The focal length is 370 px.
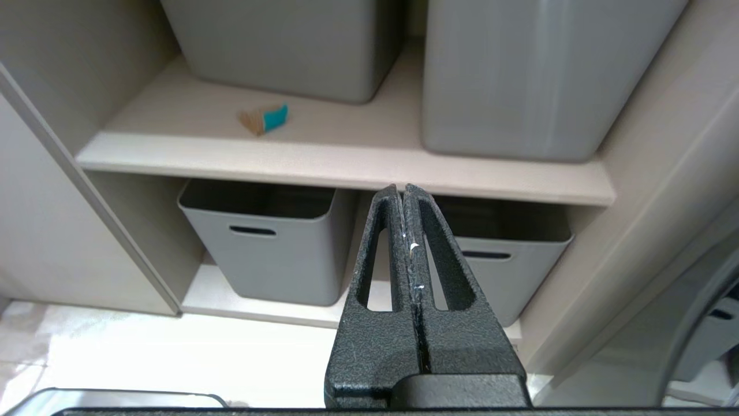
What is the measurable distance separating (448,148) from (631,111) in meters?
0.218

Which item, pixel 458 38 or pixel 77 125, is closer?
pixel 458 38

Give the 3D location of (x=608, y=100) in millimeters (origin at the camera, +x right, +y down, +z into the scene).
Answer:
(271, -122, 413)

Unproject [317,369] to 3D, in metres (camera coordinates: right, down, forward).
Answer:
(-0.107, 0.328, 0.752)

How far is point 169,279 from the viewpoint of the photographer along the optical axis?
73.8cm

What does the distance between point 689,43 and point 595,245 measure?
0.268 m

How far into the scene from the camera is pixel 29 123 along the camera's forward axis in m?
0.441

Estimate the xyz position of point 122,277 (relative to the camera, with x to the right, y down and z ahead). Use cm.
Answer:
(-46.9, 12.9, 69.4)

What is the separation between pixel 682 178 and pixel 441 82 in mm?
268

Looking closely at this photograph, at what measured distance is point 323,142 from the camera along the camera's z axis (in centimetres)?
52.7

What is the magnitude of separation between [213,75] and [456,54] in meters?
0.427

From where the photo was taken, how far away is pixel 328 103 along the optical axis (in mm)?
592

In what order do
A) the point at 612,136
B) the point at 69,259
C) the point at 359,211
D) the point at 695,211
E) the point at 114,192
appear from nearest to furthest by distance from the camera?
the point at 695,211 → the point at 612,136 → the point at 114,192 → the point at 69,259 → the point at 359,211

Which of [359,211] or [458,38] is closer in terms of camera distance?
[458,38]

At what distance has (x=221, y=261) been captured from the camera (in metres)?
0.700

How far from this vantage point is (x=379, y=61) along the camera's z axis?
570 millimetres

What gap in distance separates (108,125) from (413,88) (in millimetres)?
481

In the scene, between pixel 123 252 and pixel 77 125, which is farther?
pixel 123 252

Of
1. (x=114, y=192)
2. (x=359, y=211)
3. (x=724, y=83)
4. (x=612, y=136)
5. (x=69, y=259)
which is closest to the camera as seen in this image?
(x=724, y=83)

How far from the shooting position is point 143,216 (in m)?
0.647

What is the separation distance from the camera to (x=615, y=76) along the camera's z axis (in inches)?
15.36

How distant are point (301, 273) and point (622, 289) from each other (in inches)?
20.44

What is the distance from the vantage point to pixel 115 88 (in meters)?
0.564
